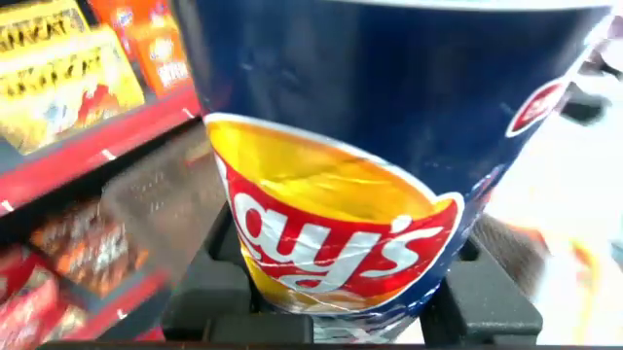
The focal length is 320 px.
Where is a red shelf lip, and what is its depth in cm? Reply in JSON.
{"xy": [42, 175], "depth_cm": 40.3}
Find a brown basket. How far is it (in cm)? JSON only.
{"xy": [163, 197], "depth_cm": 50.4}
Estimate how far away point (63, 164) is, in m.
0.416
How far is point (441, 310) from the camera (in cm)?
7.8
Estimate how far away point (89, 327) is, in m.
0.598
